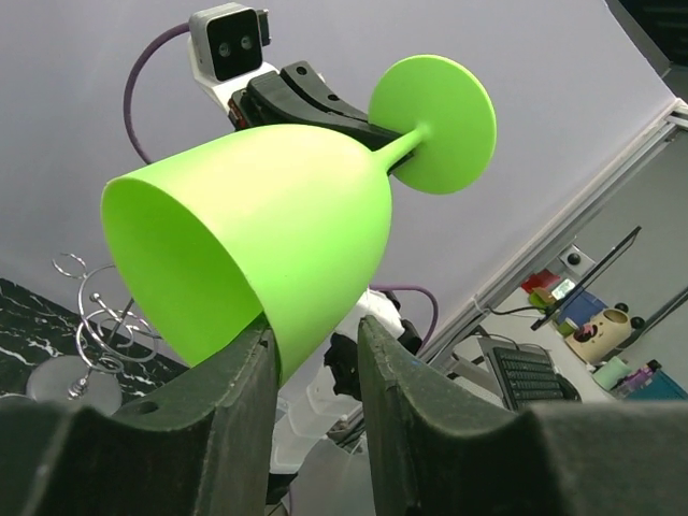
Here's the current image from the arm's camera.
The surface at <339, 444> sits 103.2 cm from the camera.
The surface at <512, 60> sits 71.5 cm from the camera.
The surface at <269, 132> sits 16.7 cm from the camera.
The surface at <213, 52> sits 30.7 cm from the camera.
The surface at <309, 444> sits 67.8 cm from the camera.
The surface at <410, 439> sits 5.2 cm from the camera.
